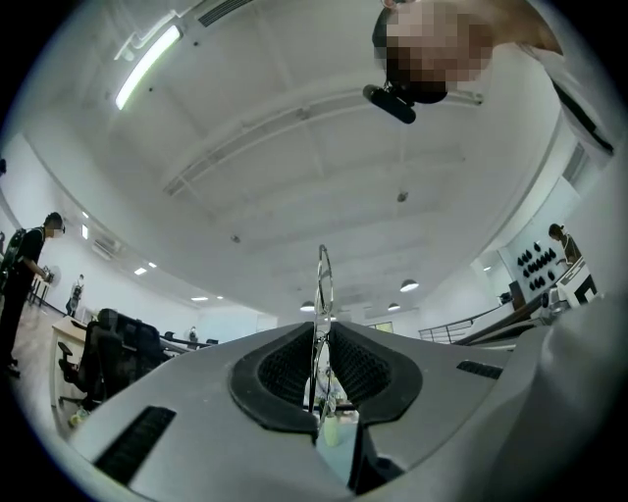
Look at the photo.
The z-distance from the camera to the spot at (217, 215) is 2.72 meters.
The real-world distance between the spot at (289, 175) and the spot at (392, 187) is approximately 1.85 meters.
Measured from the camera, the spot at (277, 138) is 1.73 meters away.
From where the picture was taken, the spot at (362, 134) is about 1.73 meters away.
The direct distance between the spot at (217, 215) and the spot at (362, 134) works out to 3.05 meters.
